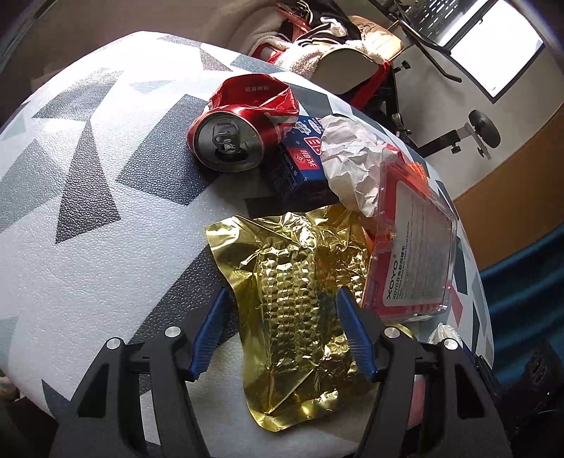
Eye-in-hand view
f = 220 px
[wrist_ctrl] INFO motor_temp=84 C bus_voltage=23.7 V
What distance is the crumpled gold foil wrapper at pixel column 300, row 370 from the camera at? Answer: Approximately 99 mm.
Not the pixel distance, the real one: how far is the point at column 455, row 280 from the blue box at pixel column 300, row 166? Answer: I get 332 mm.
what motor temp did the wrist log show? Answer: 84 C
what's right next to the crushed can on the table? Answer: A small dark blue box is right next to the can.
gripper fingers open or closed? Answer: The fingers are open, with a wide gap between them.
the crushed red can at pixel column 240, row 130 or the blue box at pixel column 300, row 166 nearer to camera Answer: Closer: the crushed red can
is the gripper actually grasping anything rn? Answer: No, nothing is clamped in it; a gold wrapper just lies between the fingers.
